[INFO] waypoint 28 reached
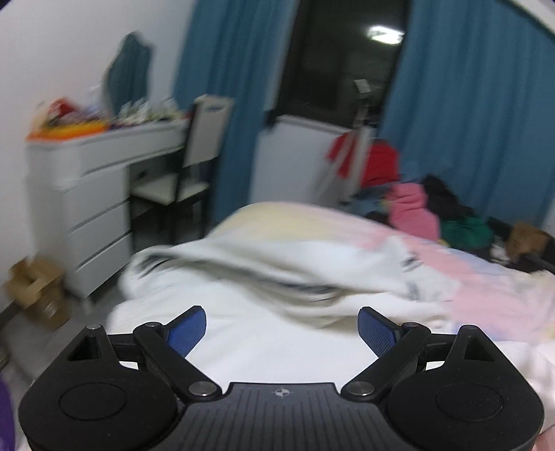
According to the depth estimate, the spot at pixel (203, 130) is 1.3 m from the camera.
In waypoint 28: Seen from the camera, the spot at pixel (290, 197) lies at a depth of 2.1 m.
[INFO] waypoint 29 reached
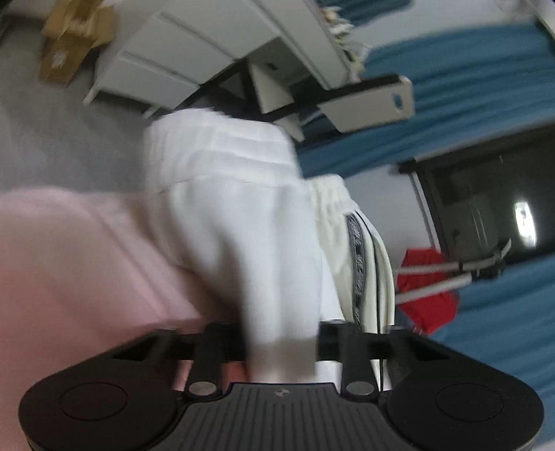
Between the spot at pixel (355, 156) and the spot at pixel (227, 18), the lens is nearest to the spot at pixel (227, 18).
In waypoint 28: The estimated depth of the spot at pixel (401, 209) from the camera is 1.5 m.
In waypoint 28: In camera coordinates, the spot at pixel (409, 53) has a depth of 1.4 m.
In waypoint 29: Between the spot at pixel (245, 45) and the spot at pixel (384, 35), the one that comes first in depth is the spot at pixel (245, 45).
